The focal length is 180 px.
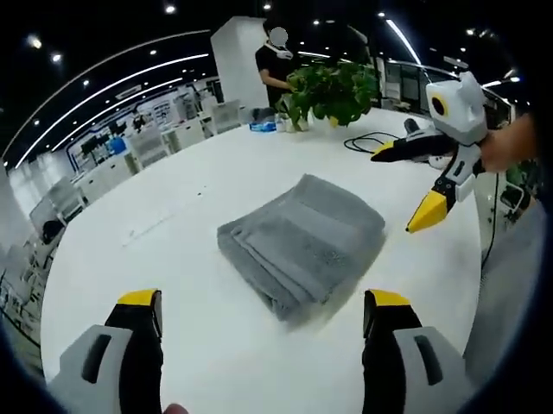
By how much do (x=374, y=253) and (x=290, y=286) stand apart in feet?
0.45

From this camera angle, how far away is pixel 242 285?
22.6 centimetres

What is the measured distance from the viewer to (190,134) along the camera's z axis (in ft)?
7.70

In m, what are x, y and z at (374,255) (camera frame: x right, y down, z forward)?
(0.146, 0.064, 0.225)

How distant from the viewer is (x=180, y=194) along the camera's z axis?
0.46 meters

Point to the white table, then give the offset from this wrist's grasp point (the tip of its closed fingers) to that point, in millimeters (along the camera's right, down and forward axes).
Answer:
(181, 216), offset (-199, -38, 255)

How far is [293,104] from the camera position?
1.967 ft

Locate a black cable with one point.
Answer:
[367, 140]

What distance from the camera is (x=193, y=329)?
0.18 metres

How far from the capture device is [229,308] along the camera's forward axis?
7.93 inches

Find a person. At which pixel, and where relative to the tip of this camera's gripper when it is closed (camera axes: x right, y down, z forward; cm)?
(275,65), offset (3.4, -129.3, 107.9)

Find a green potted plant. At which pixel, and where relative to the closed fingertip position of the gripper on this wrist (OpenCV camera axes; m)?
(333, 90), offset (0.210, -0.454, 0.373)

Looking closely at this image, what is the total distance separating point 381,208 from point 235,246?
10.44 inches

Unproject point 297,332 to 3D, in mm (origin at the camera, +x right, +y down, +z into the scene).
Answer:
(29, 134, 167)

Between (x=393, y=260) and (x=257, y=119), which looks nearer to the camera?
(x=393, y=260)

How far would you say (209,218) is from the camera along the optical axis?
0.35m

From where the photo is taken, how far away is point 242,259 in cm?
23.4

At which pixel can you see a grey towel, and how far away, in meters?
(302, 241), 0.225 meters

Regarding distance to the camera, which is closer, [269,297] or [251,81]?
[269,297]

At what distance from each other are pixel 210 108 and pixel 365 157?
276.8 cm

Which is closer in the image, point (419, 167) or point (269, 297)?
point (269, 297)

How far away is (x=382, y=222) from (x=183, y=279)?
31.0 cm
